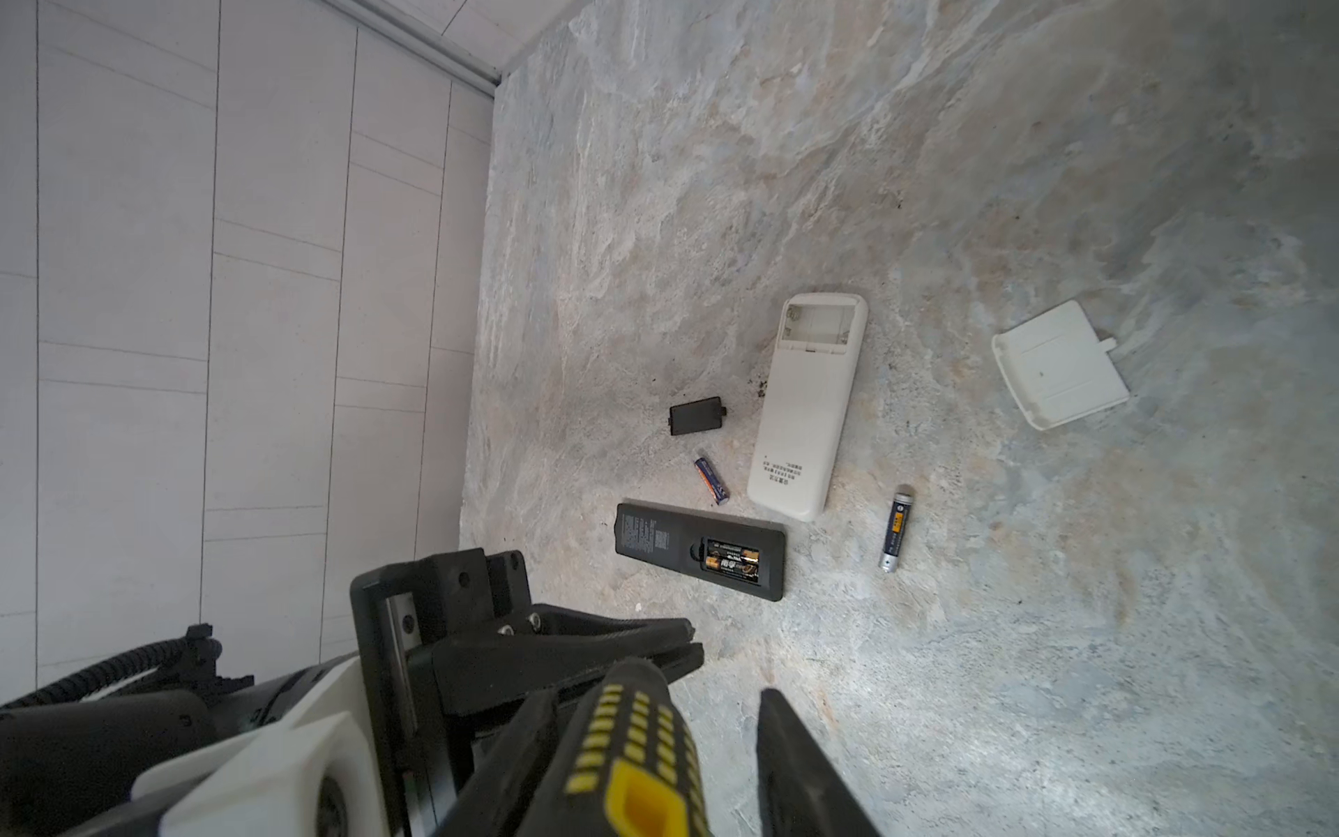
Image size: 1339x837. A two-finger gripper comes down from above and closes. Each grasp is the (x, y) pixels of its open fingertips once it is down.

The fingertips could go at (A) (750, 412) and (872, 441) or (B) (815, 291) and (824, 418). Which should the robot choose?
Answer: A

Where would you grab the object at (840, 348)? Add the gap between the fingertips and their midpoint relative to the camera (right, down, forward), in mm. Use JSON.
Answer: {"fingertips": [[750, 411], [875, 432]], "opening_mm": 90, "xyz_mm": [107, -18, 312]}

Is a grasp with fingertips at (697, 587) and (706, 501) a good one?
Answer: Yes

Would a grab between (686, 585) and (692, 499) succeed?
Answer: Yes

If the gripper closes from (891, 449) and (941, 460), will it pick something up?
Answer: No

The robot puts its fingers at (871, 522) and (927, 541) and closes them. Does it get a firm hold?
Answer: Yes

